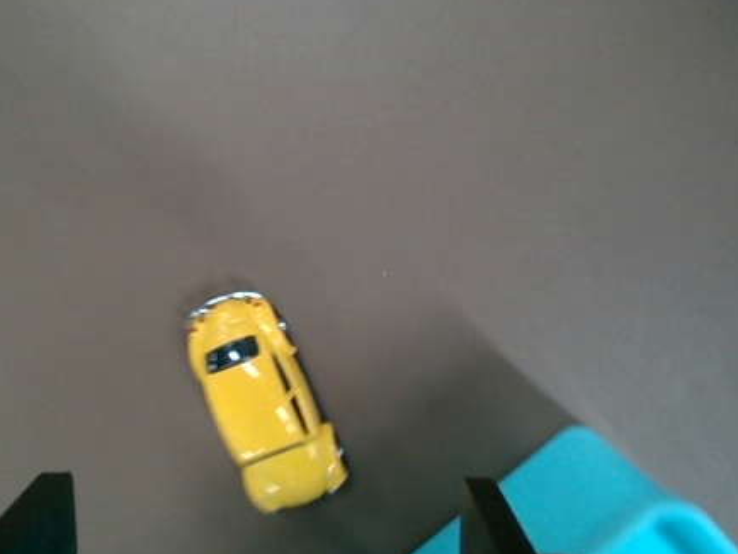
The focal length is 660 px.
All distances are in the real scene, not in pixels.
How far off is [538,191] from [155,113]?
18.5 cm

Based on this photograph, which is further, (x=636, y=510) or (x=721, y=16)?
(x=721, y=16)

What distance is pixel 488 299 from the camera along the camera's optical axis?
0.324m

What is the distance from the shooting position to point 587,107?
311 millimetres

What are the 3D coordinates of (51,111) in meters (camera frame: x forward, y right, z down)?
(0.302, -0.153, -0.080)

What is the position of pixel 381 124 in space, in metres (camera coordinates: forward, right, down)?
(0.309, 0.006, -0.072)

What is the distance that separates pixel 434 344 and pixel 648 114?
0.147 metres

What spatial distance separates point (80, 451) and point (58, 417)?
0.82 inches

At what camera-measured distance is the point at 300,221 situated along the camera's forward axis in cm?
31.5

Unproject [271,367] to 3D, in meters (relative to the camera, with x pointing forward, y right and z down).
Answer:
(0.297, -0.045, 0.041)

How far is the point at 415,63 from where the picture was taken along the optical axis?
305 millimetres

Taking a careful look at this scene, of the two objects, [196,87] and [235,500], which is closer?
[196,87]

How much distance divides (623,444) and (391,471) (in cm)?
11.5

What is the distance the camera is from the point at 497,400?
0.332 m

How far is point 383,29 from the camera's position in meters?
0.302

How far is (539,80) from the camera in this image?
0.308m

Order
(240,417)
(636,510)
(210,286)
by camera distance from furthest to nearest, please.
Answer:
(210,286) → (240,417) → (636,510)

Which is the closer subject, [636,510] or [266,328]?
[636,510]

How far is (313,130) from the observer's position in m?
0.308

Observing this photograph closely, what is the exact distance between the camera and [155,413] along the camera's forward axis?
1.076 feet

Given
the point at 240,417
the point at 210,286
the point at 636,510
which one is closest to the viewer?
the point at 636,510

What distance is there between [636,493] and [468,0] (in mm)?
218

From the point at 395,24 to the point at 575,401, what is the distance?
201mm
